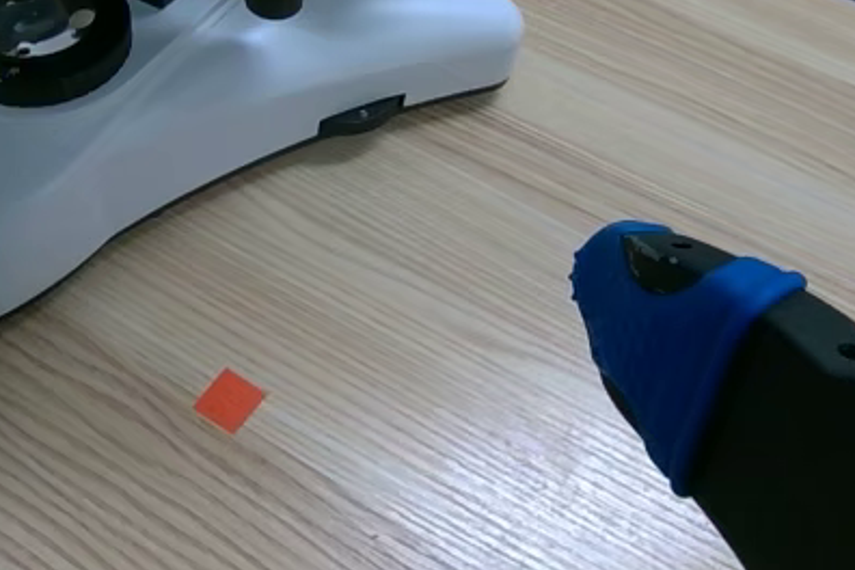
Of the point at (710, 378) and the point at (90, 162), the point at (90, 162) is lower.
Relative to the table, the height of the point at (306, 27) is 6 cm.
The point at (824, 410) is 22 cm above the table.
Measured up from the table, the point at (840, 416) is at 22 cm.
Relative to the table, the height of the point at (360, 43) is 5 cm.
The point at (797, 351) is 22 cm above the table.
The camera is 29 cm above the table.
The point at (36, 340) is 0 cm above the table.
